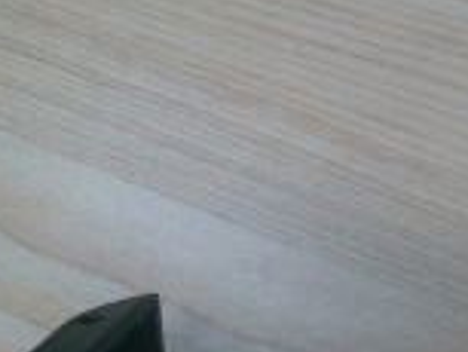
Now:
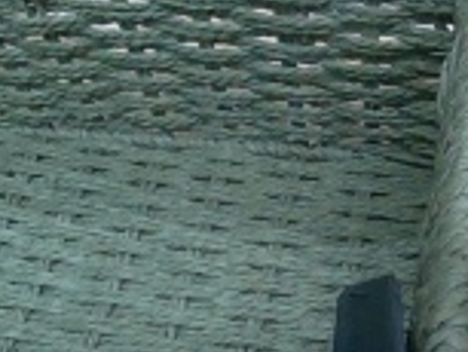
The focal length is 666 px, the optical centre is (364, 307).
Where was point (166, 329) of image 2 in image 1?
out of view
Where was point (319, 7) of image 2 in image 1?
out of view
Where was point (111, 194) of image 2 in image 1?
out of view
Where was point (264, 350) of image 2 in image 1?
out of view
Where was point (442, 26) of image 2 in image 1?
out of view
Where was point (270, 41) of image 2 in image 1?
out of view
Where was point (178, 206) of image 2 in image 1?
out of view
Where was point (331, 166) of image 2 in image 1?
out of view
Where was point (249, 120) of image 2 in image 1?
out of view
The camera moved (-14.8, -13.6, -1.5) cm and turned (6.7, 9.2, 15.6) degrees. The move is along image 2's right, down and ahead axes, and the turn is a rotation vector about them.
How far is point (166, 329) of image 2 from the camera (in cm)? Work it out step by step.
Same point in image 1: out of view, so can't triangulate
Depth by eye ≈ 21.6 cm
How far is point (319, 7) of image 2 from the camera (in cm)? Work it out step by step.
Same point in image 1: out of view, so can't triangulate
Depth by eye ≈ 20.3 cm
